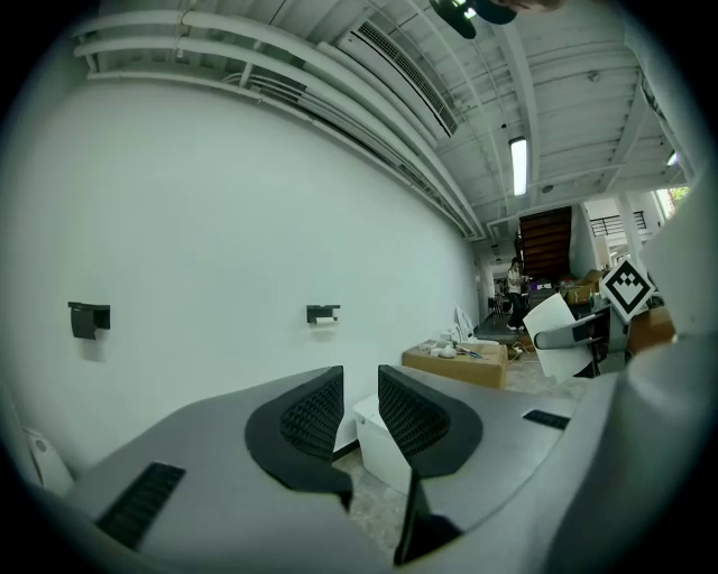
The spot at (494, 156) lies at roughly 1.58 metres from the camera.
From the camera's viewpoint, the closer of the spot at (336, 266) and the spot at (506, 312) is the spot at (336, 266).
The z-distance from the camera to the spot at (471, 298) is 3.56 metres.
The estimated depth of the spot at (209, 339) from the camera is 0.58 metres.
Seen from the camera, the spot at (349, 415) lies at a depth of 1.02 metres.
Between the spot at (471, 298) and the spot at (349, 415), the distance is 3.76 metres.
